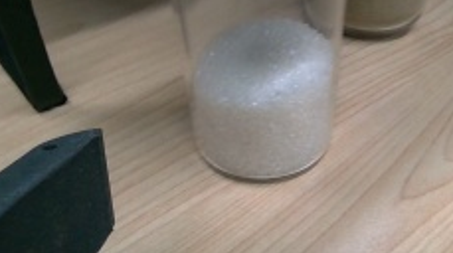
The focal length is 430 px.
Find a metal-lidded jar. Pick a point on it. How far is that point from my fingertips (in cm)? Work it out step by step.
Where the fingertips would meet: at (311, 147), depth: about 11.4 cm
Metal-lidded jar: at (260, 60), depth: about 13.8 cm
Forward = object depth - fingertip depth = 13.8 - 11.4 = 2.4 cm
Right of the fingertips: about -1.4 cm
Down from the fingertips: about -2.6 cm
Distance = sqrt(forward^2 + right^2 + down^2) = sqrt(2.4^2 + (-1.4)^2 + (-2.6)^2) = 3.8 cm
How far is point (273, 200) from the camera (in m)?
0.159
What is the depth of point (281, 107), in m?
0.148
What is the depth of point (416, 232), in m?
0.147
